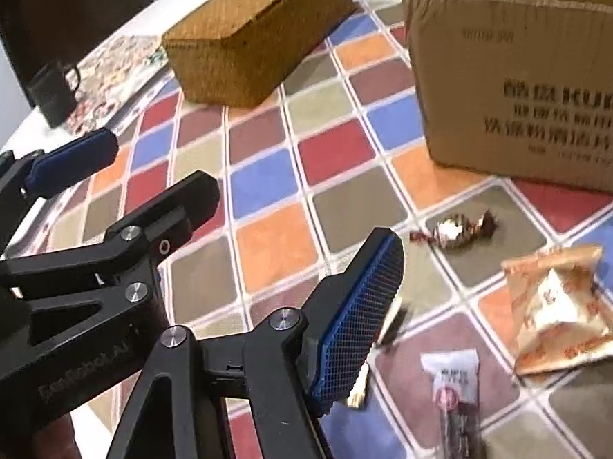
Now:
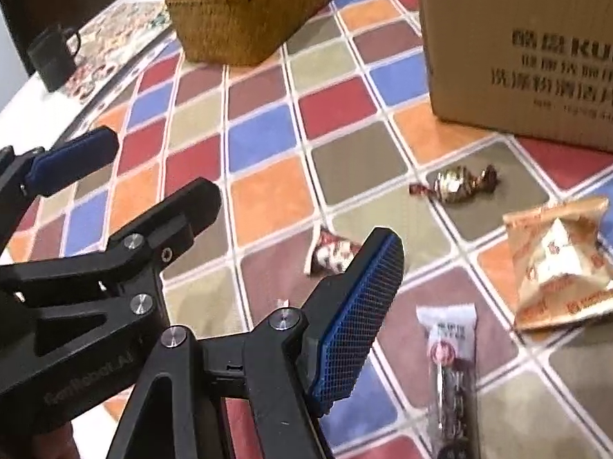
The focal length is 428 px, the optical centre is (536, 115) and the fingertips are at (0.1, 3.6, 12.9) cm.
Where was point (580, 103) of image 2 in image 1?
[574, 149]
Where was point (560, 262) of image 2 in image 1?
[556, 311]
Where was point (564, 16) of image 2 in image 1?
[554, 67]
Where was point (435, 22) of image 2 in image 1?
[426, 73]
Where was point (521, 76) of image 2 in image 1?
[514, 125]
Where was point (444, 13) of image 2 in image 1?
[435, 65]
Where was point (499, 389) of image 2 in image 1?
[502, 429]
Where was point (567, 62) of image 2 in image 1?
[559, 110]
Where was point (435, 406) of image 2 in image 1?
[442, 446]
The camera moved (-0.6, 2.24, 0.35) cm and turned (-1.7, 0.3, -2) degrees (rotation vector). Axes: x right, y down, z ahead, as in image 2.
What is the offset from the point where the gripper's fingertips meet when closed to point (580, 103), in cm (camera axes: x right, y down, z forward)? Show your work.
In image 1: (574, 149)
Lens distortion: small
Without the rotation = (574, 149) rotated by (1.7, -0.3, 2) degrees = (571, 137)
Disparity in y = 137 − 103 = 34 px
Pixels from centre = 137 − 115 = 22 px
Depth = (focal length × move down − pixels from centre × move ahead) ÷ disparity = (428 × 2.24 − 22 × 0.35) ÷ 34 = (958.72 − 7.7) ÷ 34 = 951.02 ÷ 34 = 28.0 cm
Right of the camera = (x − centre x) × depth ÷ focal length = (580 − 536) × 28.0 ÷ 428 = 2.9 cm
Down from the camera = (y − centre y) × depth ÷ focal length = (103 − 115) × 28.0 ÷ 428 = -0.8 cm
Offset = (right, down, depth) − fingertips = (2.9, -0.8, 28.0) − (0.1, 3.6, 12.9) = (2.8, -4.4, 15.1) cm
Between the fingers? no
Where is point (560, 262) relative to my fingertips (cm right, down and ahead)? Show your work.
In image 1: (556, 311)
Lens distortion: too large to triangulate
Depth by eye ≈ 20.7 cm
Right of the camera ≈ 1.2 cm
Down from the camera ≈ 7.5 cm
Offset = (right, down, depth) − fingertips = (1.2, 7.5, 20.7) − (0.1, 3.6, 12.9) = (1.1, 3.9, 7.8) cm
Between the fingers? no
